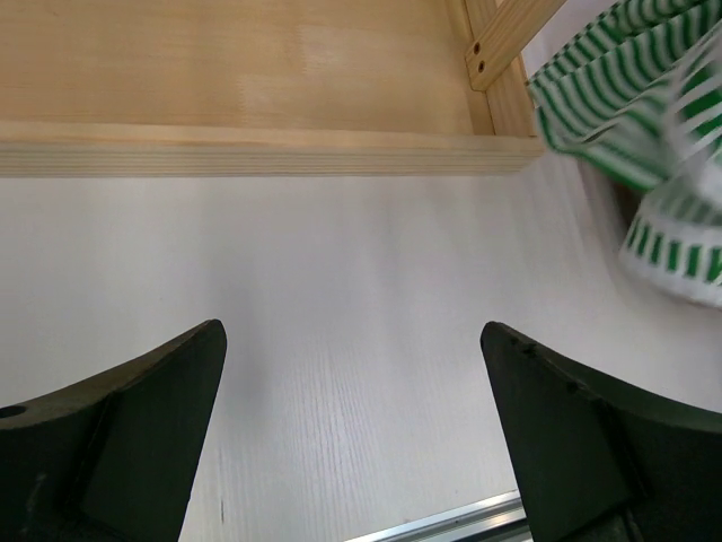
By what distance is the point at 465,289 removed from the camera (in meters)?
0.411

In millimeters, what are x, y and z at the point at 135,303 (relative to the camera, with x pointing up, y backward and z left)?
(-21, -322, 167)

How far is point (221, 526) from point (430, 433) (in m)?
0.174

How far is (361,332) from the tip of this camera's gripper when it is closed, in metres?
0.223

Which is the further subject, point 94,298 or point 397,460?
point 397,460

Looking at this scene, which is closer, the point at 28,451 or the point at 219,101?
the point at 28,451

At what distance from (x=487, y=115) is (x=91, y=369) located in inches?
16.95

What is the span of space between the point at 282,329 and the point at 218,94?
0.687 ft

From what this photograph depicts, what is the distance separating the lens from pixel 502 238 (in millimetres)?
439

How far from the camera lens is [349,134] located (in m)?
0.353

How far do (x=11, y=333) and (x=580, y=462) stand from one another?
1.148ft

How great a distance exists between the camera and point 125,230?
332 millimetres

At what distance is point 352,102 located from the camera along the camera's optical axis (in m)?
0.417

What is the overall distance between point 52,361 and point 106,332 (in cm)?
3.7

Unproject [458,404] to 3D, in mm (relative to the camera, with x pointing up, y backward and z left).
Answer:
(-113, -382, -83)

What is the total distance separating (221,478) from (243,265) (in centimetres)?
15.8

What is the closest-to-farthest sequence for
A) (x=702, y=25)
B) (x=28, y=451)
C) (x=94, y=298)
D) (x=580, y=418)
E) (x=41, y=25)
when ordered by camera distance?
(x=28, y=451) → (x=580, y=418) → (x=702, y=25) → (x=94, y=298) → (x=41, y=25)

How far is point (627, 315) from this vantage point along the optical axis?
467mm

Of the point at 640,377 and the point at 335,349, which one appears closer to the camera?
the point at 335,349

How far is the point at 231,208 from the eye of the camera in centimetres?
36.1

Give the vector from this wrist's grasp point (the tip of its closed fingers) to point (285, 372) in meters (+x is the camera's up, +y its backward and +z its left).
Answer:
(-0.057, -0.195, 0.058)

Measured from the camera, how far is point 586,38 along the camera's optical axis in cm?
28.8

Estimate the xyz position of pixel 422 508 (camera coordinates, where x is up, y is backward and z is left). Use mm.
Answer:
(-188, -352, -48)

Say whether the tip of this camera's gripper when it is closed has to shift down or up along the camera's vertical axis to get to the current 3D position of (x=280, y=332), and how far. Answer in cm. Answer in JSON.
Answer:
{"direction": "down", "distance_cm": 2.6}

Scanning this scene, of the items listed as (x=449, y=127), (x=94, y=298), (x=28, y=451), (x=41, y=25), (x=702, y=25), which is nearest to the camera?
(x=28, y=451)

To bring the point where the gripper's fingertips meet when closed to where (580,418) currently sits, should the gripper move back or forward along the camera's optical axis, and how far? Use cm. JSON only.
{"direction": "back", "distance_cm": 6.4}

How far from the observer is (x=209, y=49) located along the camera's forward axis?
38.4 centimetres
